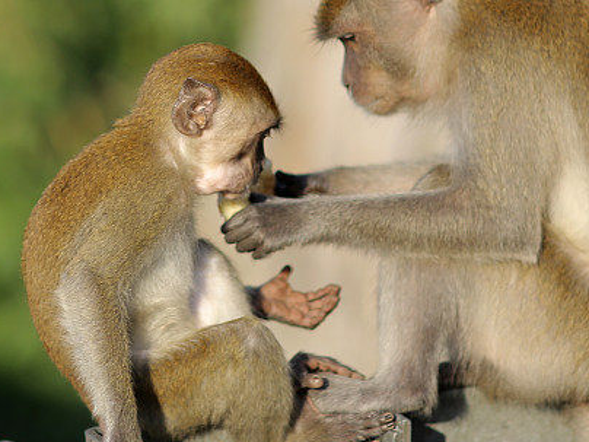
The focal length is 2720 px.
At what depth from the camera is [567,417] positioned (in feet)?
17.5

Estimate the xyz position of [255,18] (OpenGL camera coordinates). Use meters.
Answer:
(-0.20, 1.02, -13.71)

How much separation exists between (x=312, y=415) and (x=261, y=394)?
20cm

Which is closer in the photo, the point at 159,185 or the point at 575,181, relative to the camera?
the point at 159,185

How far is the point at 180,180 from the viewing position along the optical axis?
5372 mm

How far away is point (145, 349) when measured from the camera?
17.5 ft

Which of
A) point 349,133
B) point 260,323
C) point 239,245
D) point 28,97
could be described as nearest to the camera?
point 260,323

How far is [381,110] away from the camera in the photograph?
21.9ft

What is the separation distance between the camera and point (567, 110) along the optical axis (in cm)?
617

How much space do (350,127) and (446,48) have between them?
5.88 meters

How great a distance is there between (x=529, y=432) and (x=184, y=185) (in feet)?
3.30

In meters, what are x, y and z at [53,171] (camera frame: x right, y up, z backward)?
(-1.49, 0.31, -16.80)

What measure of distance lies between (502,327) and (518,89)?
1.83 feet

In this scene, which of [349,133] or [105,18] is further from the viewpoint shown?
[105,18]

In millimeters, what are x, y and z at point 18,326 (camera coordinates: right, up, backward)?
(-1594, -605, -15768)

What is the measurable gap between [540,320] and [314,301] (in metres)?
0.93

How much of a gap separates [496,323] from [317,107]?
20.4 ft

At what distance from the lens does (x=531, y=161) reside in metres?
6.23

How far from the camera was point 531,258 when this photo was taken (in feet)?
20.5

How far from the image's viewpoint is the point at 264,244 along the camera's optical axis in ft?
18.8

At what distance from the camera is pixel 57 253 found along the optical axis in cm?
501

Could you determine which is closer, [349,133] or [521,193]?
[521,193]

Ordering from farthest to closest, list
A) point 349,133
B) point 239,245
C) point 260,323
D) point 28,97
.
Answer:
point 28,97, point 349,133, point 239,245, point 260,323
